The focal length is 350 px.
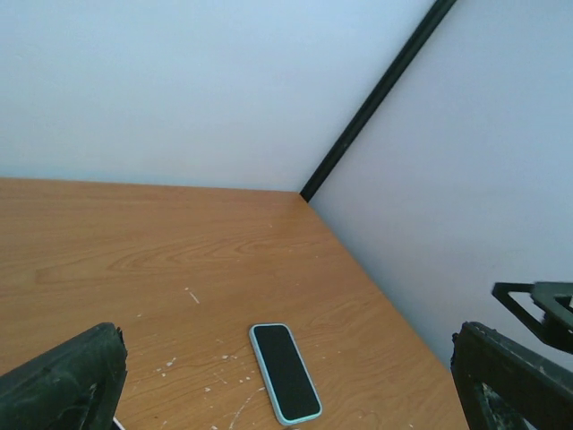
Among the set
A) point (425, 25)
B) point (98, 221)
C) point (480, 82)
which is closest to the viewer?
point (98, 221)

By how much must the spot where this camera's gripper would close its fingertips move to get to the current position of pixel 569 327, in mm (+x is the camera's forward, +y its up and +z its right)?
(175, -52, 221)

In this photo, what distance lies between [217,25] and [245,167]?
0.342 m

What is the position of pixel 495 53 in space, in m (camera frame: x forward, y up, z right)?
(0.730, 0.343, 0.447)

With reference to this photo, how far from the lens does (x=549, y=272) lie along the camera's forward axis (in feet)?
2.188

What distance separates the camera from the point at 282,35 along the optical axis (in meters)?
0.635

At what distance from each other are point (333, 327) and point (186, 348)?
0.982 feet

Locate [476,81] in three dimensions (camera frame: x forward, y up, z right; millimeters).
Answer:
(757, 295, 421)

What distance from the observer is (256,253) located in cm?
71.8

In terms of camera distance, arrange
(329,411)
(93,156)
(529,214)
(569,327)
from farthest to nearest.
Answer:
(529,214), (93,156), (329,411), (569,327)

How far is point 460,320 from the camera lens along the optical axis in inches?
30.47

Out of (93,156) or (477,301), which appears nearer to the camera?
(93,156)

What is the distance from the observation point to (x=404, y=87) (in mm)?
874

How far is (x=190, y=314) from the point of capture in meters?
0.523

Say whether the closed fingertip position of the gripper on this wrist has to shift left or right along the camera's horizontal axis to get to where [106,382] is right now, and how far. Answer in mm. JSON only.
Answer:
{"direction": "left", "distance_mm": 45}

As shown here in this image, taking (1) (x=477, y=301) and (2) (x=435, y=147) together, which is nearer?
(1) (x=477, y=301)

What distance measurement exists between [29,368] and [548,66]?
0.878 m

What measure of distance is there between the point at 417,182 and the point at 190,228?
545 mm

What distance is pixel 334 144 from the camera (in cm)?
98.1

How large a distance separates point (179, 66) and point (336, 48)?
0.341 meters

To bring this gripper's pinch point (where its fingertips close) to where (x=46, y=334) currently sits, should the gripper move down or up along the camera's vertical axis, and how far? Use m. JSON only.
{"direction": "down", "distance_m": 0.102}

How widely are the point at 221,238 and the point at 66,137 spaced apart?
1.029 feet

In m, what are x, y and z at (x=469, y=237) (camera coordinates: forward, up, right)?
(0.765, -0.048, 0.408)

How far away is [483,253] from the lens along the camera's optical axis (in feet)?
2.444

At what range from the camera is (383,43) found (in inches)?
31.50

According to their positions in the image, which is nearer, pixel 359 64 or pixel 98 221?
pixel 98 221

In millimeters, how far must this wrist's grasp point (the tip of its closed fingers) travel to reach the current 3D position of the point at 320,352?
550
